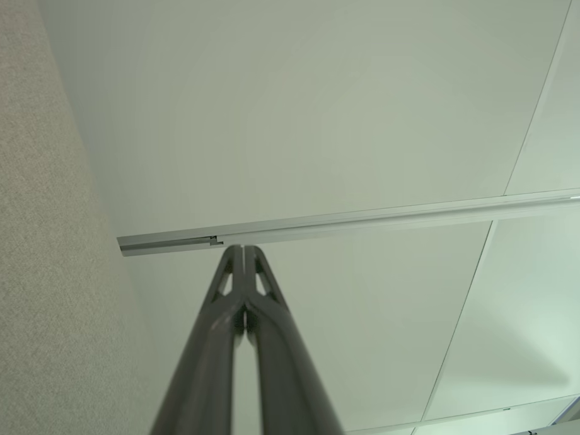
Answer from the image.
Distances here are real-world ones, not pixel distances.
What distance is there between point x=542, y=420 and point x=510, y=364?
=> roughly 58.4 cm
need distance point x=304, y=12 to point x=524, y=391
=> roughly 174.7 cm
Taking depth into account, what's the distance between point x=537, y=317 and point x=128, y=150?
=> roughly 142.5 cm
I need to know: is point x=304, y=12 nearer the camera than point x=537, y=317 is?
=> yes
